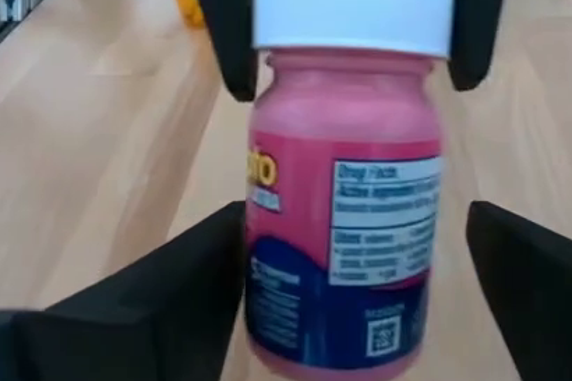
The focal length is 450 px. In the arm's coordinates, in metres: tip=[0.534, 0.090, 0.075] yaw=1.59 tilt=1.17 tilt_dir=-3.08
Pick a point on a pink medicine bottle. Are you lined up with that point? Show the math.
Pink medicine bottle: pixel (341, 208)
Where the gripper would land if it went straight down: (358, 217)
Offset right in the picture: about -0.002 m
Offset up in the picture: about -0.020 m
Picture right, in the arm's axes = (cos(yaw), sin(yaw)) = (cos(1.59), sin(1.59)) = (-0.019, 1.000)
Picture up, in the arm's axes = (-sin(yaw), cos(yaw)) = (-1.000, -0.019)
Move = offset right * picture right + offset up * picture up = -0.002 * (-0.019, 1.000) + (-0.020) * (-1.000, -0.019) = (0.020, -0.002) m
New position = tip + move = (0.534, 0.090) + (0.020, -0.002) = (0.554, 0.088) m
Length of the move = sqrt(0.020^2 + (-0.002)^2) = 0.02010 m
Lined up (within 0.02 m)? 0.02010 >= 0.02, so no
